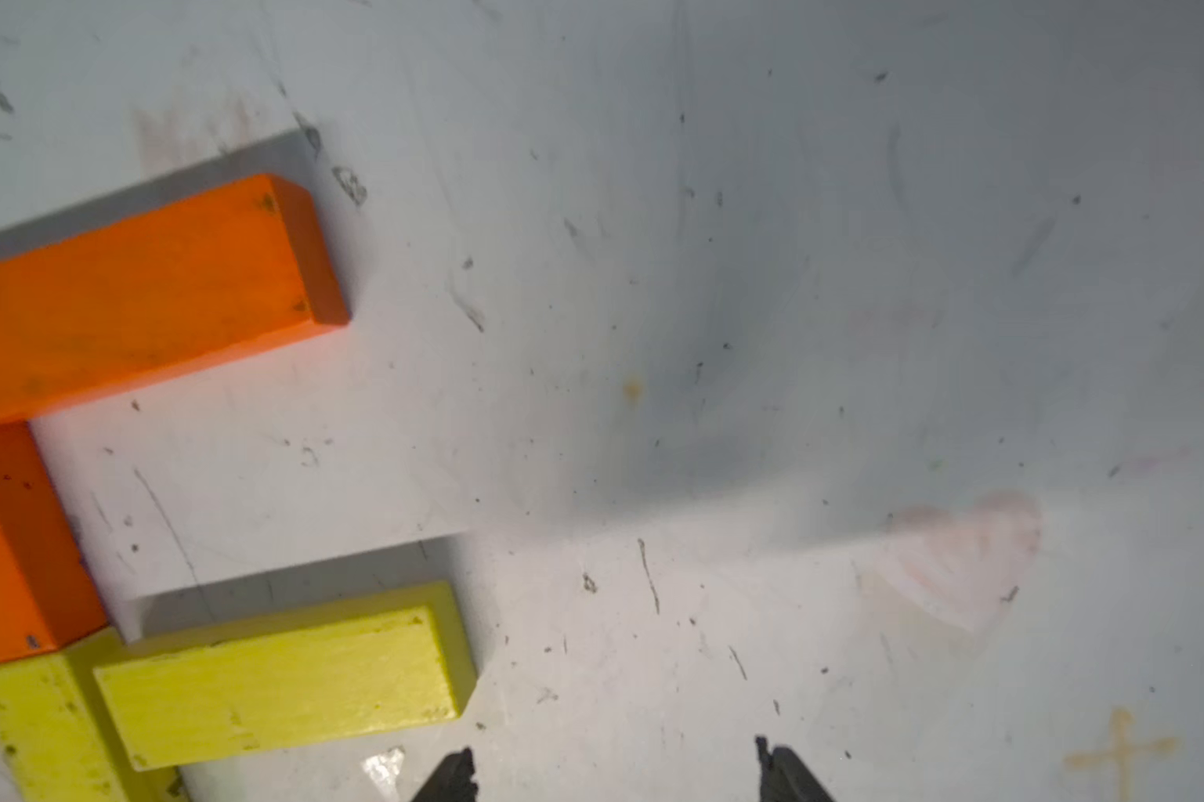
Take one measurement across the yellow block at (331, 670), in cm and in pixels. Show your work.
Real span ≈ 9.2 cm
Edges: (109, 710), (468, 646)
Span in the image = sqrt((468 - 109)^2 + (710 - 646)^2) = 365 px
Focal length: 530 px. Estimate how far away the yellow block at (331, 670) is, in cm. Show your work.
Distance = focal length * real span / span in the image = 530 * 9.2 / 365 = 13.4 cm
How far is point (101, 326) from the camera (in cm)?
11.5
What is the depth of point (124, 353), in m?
0.12
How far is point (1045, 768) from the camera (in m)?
0.14
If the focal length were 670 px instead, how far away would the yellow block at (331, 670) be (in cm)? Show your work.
Distance = focal length * real span / span in the image = 670 * 9.2 / 365 = 16.9 cm
